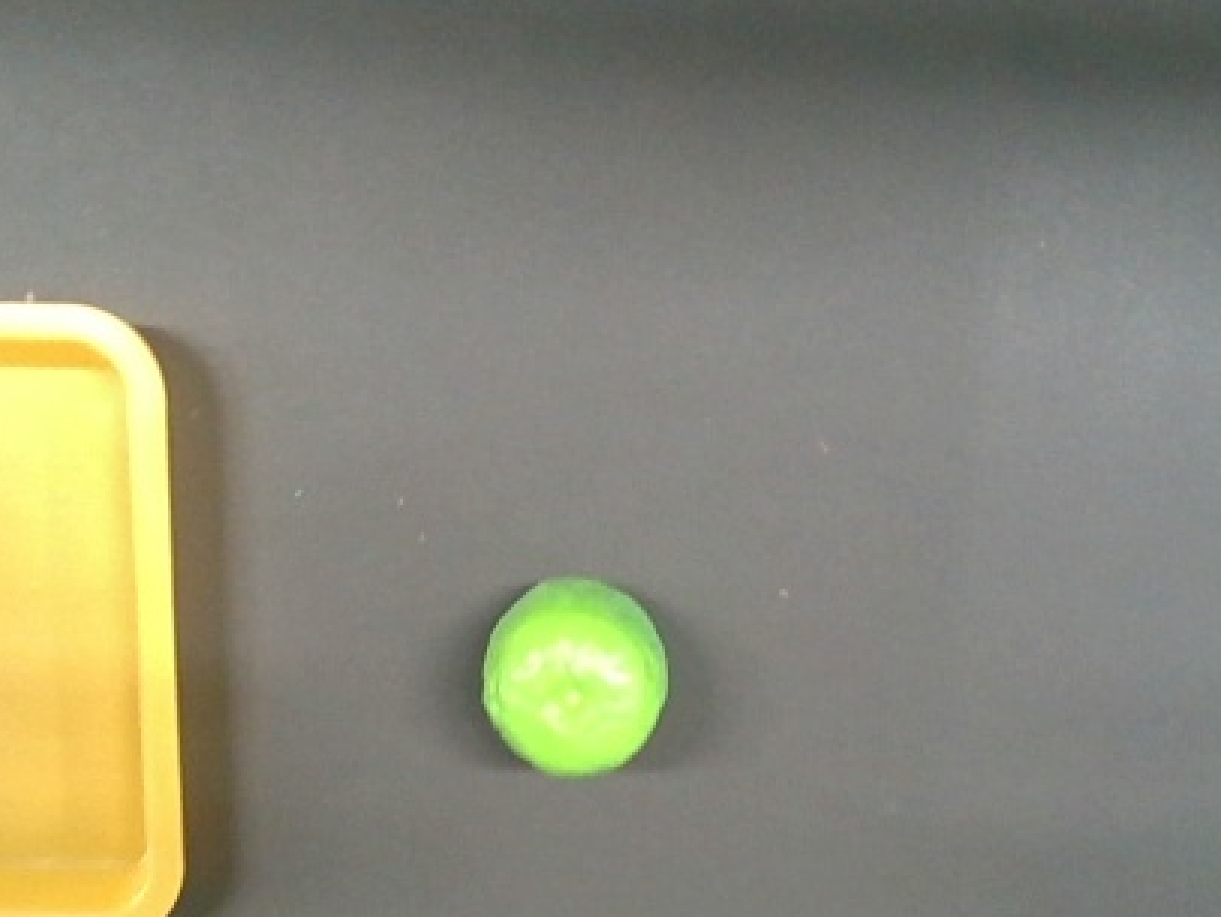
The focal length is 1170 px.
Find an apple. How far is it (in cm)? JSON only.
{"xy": [572, 677], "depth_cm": 42.7}
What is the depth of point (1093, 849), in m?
0.512
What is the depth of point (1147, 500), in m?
0.488
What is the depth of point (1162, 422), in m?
0.483
